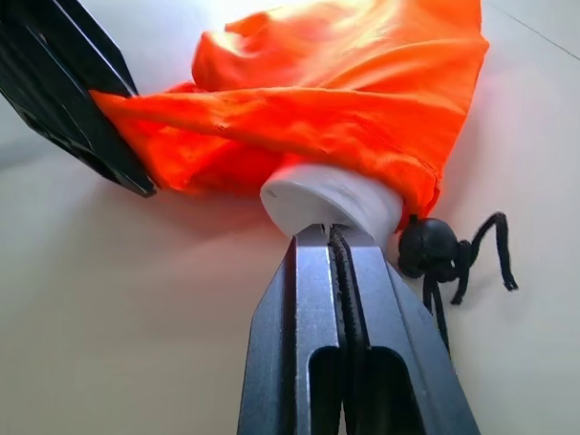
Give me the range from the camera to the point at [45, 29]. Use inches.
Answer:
4.1 inches
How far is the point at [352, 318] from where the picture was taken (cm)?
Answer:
6.3 centimetres
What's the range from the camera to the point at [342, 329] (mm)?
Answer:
62 millimetres
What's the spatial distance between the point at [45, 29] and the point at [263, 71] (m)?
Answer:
0.074 metres
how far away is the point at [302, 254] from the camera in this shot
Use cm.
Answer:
7.6 centimetres
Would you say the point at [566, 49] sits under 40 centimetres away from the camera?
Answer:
yes
